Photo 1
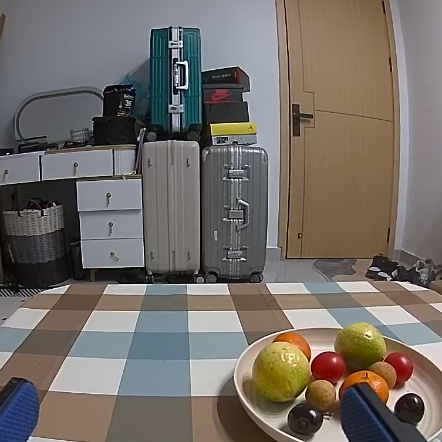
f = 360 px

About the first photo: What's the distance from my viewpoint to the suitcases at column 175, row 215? Roughly 6.0 feet
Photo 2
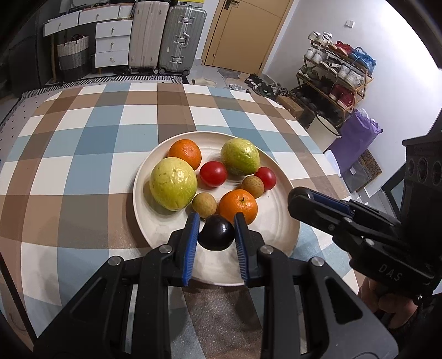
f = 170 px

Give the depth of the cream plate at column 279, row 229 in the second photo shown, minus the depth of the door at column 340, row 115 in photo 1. -6.3 feet
